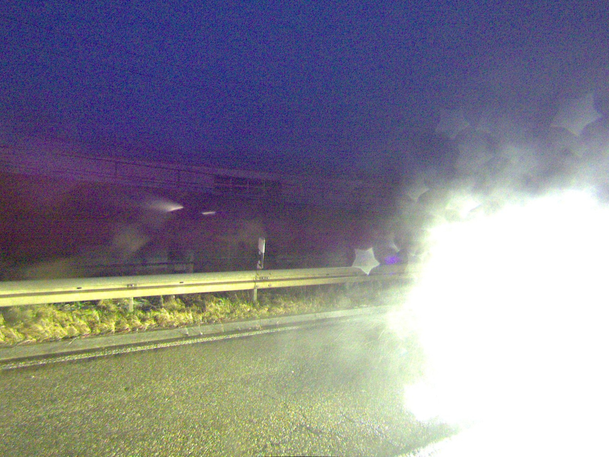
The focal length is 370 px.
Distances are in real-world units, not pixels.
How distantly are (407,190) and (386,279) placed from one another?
81.6 ft

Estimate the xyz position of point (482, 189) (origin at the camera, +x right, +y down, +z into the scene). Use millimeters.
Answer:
(17052, -3575, 36017)

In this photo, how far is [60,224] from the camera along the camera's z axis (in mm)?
20394

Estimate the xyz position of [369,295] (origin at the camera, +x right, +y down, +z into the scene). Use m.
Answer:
(1.28, 1.25, 7.29)

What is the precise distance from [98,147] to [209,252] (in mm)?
8667

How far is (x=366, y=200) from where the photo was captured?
1182 inches

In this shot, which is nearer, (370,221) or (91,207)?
(91,207)

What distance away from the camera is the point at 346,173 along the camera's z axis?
28.8 meters

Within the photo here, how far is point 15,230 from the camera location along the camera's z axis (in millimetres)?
19492

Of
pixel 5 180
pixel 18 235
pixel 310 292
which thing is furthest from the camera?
pixel 18 235

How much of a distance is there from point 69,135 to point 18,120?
7.79 feet

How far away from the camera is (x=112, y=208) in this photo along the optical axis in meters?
16.1

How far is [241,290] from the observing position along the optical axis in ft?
22.3

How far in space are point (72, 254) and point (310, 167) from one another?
1591 cm

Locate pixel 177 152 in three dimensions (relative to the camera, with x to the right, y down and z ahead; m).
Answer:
(-7.83, -4.48, 23.05)

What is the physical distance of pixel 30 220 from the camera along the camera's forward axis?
1977cm

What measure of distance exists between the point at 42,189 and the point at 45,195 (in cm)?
23

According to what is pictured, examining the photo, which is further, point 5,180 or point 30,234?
point 30,234

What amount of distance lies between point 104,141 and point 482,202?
3211 centimetres

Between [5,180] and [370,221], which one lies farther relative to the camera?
[370,221]

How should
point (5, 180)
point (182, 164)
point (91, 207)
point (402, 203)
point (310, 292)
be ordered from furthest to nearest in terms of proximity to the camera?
point (402, 203), point (182, 164), point (91, 207), point (5, 180), point (310, 292)

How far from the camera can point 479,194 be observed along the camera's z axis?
118ft

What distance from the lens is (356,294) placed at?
23.8 feet
